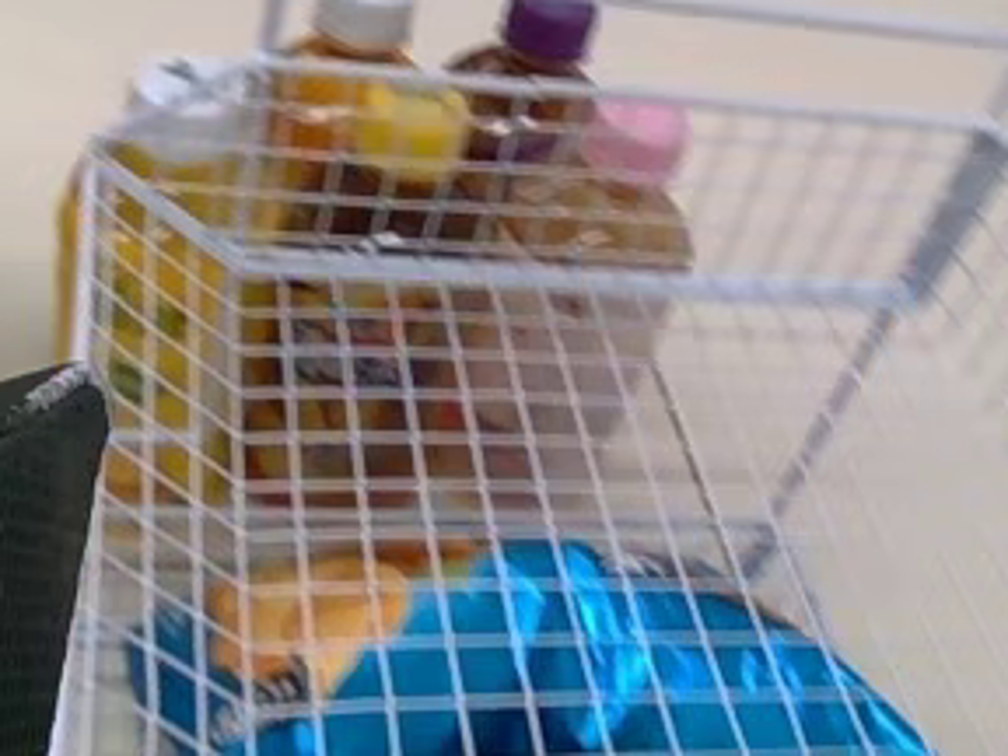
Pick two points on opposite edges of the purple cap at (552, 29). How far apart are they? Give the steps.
Real span ~ 2.9 cm
Opposite edges: (502, 29), (593, 29)
Apparent span = 593 - 502 = 91 px
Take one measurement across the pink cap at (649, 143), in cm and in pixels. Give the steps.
Real span ~ 2.9 cm
Opposite edges: (582, 143), (687, 143)
Apparent span = 687 - 582 = 105 px
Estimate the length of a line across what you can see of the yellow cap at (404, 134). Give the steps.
Real span ~ 3.1 cm
Opposite edges: (354, 132), (466, 138)
Apparent span = sqrt((466 - 354)**2 + (138 - 132)**2) = 112 px
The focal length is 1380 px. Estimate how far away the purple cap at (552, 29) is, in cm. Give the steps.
Distance from the camera = focal length * real span / apparent span = 1380 * 2.9 / 91 = 44.0 cm
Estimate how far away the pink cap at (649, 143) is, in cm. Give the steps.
Distance from the camera = focal length * real span / apparent span = 1380 * 2.9 / 105 = 38.1 cm
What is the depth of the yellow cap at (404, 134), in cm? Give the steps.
Distance from the camera = focal length * real span / apparent span = 1380 * 3.1 / 112 = 38.2 cm
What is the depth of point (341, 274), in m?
0.324
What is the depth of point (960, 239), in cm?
33.5
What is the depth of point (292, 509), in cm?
38.4
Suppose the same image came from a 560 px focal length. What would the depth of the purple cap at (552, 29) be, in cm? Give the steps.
Distance from the camera = focal length * real span / apparent span = 560 * 2.9 / 91 = 17.8 cm
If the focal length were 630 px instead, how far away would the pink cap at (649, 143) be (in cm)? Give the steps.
Distance from the camera = focal length * real span / apparent span = 630 * 2.9 / 105 = 17.4 cm
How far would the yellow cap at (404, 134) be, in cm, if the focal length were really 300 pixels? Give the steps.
Distance from the camera = focal length * real span / apparent span = 300 * 3.1 / 112 = 8.3 cm
